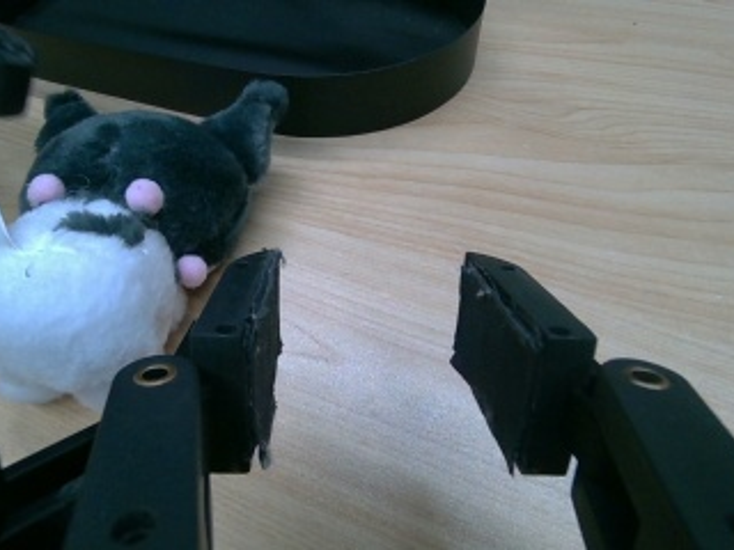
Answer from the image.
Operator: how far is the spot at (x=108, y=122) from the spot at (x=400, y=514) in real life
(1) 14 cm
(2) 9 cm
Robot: (1)
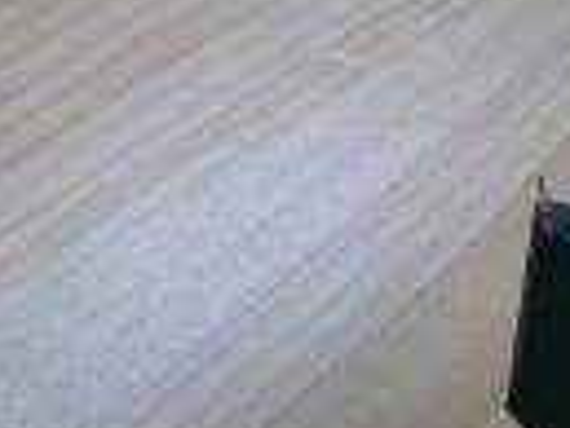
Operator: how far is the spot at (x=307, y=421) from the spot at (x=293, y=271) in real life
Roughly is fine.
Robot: 3 cm
